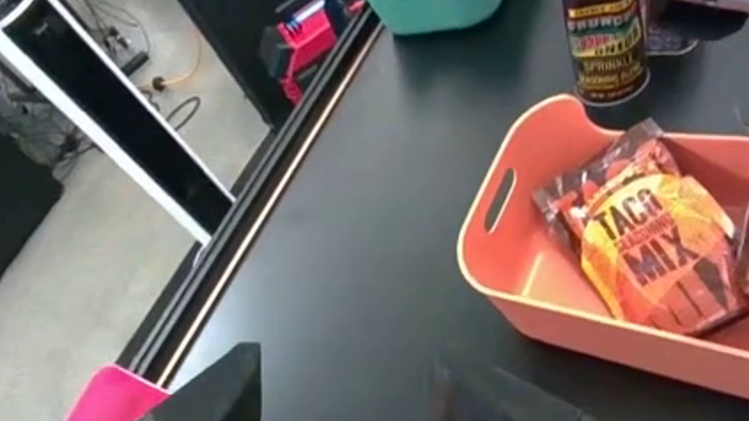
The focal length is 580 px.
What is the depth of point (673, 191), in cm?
31.9
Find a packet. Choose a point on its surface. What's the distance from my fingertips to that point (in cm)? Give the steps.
Where the fingertips would meet: at (346, 365), depth ≈ 11.0 cm
Packet: at (645, 225), depth ≈ 32.4 cm
Forward = object depth - fingertip depth = 32.4 - 11.0 = 21.4 cm
Right of the fingertips ≈ 19.0 cm
Down from the fingertips ≈ -4.2 cm
Straight-line distance = sqrt(forward^2 + right^2 + down^2) = sqrt(21.4^2 + 19.0^2 + (-4.2)^2) = 28.9 cm
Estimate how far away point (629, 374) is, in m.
0.32
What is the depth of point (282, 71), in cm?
163.1
